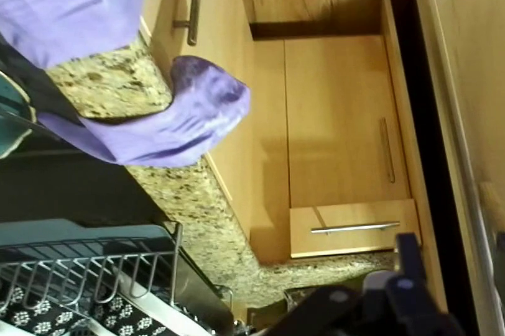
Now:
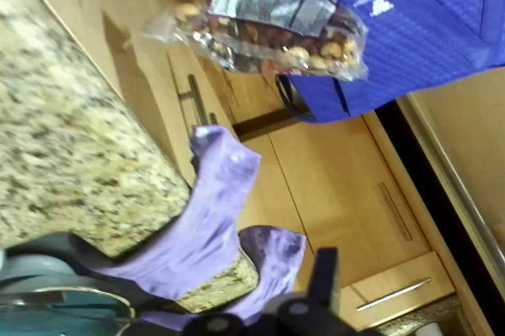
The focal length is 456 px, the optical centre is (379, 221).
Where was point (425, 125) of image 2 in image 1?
[445, 67]
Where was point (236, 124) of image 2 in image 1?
[254, 23]
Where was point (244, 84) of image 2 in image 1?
out of view
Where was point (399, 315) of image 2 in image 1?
[355, 251]
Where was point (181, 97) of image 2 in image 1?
out of view
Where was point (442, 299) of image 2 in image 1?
hidden
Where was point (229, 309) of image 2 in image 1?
[128, 127]
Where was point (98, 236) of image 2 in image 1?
out of view
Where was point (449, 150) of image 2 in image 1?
[461, 98]
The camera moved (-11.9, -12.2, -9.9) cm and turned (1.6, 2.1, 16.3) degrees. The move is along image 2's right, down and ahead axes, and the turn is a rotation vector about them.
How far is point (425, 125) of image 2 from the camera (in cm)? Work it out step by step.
Match in image 1: (445, 67)
Lens distortion: small
With the camera's turn undone = (445, 67) rotated by (-1.6, -2.1, -16.3) degrees = (384, 72)
Disparity in y = 72 - 125 = -53 px
Pixels from centre = 72 - 221 = -149 px
Depth = (focal length × move down - pixels from centre × move ahead) / disparity = (456 × (-12.2) - (-149) × (-9.9)) / (-53) = (-5563.2 - 1475.1) / (-53) = -7038.3 / (-53) = 132.8 cm
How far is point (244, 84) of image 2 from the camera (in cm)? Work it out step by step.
Match in image 1: out of view, so can't triangulate
Depth by eye ≈ 154.1 cm
